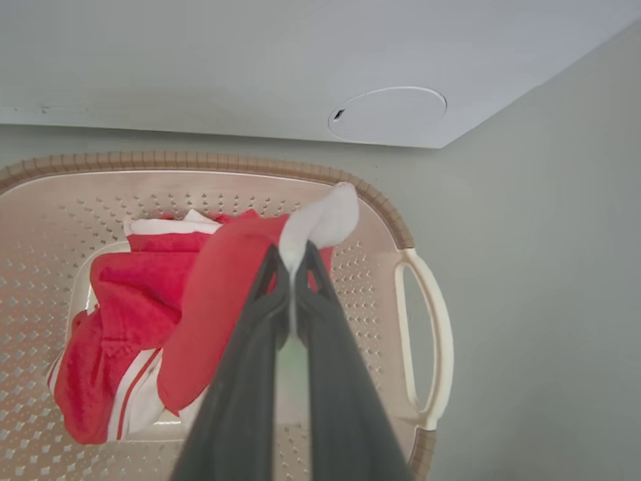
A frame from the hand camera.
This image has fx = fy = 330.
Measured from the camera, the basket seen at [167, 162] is 22cm away.
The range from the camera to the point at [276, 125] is 34cm.
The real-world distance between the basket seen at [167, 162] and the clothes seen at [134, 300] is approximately 12cm.
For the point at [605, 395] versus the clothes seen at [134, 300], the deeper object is the point at [605, 395].
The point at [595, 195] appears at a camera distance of 53cm.
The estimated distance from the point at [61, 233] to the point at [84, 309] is 9cm.
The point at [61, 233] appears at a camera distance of 24cm.
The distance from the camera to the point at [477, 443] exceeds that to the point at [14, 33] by 21cm.
